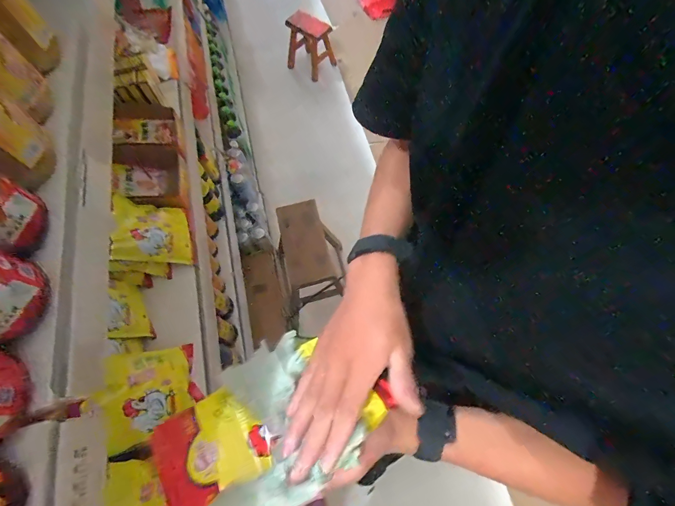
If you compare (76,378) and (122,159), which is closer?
(76,378)

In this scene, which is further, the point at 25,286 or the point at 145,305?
the point at 145,305

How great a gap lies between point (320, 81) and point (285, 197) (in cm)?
114.6

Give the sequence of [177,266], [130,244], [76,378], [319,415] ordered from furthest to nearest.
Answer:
[177,266] → [130,244] → [76,378] → [319,415]

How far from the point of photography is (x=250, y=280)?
1.346m

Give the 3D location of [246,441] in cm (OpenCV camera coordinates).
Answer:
(-8.0, 16.5, 28.7)

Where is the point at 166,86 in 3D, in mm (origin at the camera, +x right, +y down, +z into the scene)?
(-524, -511, 1003)

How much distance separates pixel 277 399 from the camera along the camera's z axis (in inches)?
11.65

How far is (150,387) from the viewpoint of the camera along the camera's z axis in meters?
0.544

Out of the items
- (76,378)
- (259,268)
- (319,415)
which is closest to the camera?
(319,415)

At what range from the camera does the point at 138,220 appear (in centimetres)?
66.4

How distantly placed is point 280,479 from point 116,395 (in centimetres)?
39.1

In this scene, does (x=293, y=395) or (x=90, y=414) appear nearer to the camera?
(x=293, y=395)

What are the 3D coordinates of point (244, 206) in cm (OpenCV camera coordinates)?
(-39.4, -19.8, 139.3)

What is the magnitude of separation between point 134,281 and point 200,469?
1.610 feet

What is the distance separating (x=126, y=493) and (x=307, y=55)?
2.526 metres

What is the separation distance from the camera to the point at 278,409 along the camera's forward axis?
0.292 m

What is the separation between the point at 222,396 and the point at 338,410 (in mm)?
122

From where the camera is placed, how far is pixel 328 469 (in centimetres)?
25.3

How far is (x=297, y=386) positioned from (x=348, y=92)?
2580mm

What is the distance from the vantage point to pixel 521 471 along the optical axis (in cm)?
29.5

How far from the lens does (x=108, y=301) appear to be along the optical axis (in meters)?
0.596

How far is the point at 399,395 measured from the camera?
0.839 ft
